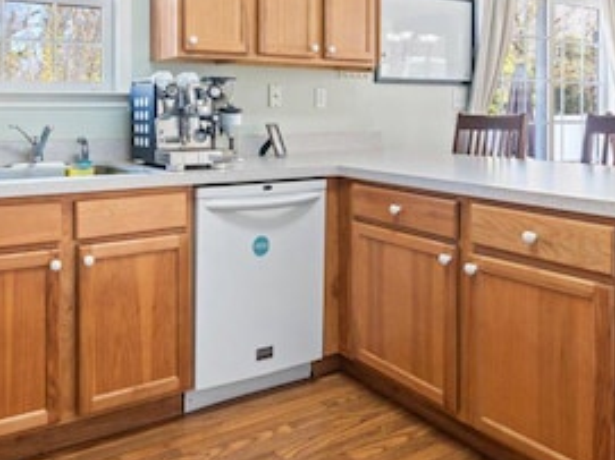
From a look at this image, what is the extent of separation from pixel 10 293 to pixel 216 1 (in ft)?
4.86

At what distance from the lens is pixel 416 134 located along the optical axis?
155 inches

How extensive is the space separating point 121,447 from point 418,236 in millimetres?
1255

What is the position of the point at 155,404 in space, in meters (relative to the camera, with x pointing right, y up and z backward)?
(-0.57, -0.62, -2.26)

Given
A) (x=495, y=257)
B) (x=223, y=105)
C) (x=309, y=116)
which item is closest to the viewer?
(x=495, y=257)

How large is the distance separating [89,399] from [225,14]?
163 centimetres

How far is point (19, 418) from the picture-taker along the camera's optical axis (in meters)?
1.89

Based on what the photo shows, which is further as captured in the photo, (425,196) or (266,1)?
(266,1)

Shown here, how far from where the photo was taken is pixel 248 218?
91.5 inches

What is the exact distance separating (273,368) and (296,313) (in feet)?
0.75

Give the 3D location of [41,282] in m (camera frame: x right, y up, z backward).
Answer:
(-0.85, -0.17, -1.86)

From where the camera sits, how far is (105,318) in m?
2.03

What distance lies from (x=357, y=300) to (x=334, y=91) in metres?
1.33

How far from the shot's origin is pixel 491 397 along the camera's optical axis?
6.99 ft

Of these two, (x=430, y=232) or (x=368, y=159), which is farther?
(x=368, y=159)

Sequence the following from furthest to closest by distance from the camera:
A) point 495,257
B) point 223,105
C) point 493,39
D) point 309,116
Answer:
point 493,39 → point 309,116 → point 223,105 → point 495,257

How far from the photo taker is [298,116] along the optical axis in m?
3.29

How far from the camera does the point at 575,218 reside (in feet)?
5.95

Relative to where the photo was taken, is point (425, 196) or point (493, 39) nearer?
point (425, 196)

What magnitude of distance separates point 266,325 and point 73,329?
775 millimetres

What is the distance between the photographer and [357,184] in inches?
99.6

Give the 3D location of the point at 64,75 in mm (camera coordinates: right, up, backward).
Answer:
(-1064, 671, -2465)

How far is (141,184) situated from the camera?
6.67ft
